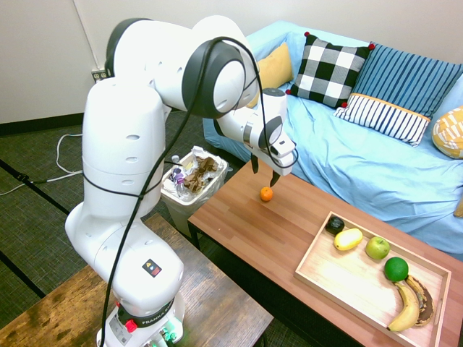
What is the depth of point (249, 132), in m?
0.753
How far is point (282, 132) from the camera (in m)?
0.862
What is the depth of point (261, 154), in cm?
94.6
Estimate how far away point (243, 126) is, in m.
0.758
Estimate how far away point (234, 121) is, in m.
0.769
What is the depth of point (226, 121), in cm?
77.6
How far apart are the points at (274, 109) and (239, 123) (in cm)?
10.2
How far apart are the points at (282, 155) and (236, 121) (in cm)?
18.2
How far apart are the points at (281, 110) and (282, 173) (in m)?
0.203
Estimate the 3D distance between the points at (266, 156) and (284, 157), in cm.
8.0
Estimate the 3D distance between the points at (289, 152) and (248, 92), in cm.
36.3
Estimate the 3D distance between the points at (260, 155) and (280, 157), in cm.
10.7
